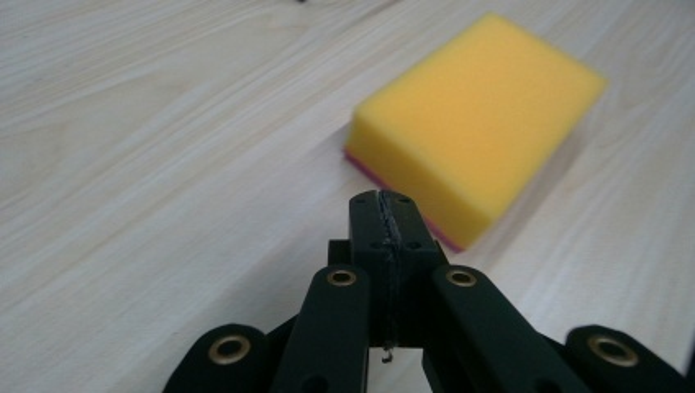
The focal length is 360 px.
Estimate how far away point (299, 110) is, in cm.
17.8
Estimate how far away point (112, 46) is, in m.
0.18
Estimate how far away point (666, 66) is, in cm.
22.9
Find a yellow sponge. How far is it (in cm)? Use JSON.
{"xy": [459, 130], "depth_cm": 14.2}
